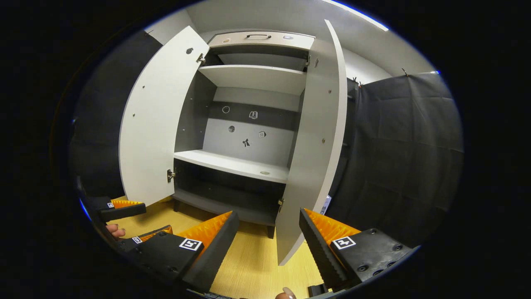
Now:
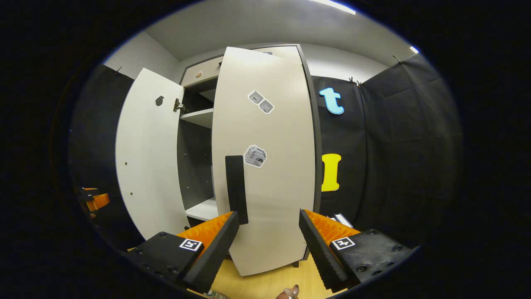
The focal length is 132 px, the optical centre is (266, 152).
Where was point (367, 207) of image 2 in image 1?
[342, 196]
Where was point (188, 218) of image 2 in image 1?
[174, 160]
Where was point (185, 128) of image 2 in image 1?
[198, 78]
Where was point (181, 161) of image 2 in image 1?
[186, 105]
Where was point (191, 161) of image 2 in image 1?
[194, 108]
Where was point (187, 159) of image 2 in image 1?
[192, 105]
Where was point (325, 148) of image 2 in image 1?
hidden
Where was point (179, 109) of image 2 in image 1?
[200, 61]
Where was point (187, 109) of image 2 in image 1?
[205, 63]
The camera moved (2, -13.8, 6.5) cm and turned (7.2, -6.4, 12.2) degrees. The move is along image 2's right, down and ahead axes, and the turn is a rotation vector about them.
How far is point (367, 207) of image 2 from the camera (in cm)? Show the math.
Match in image 1: (342, 196)
Lens distortion: too large to triangulate
Depth by eye: about 81.0 cm
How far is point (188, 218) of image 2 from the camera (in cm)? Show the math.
Match in image 1: (174, 160)
Lens distortion: too large to triangulate
Depth by eye: about 43.3 cm
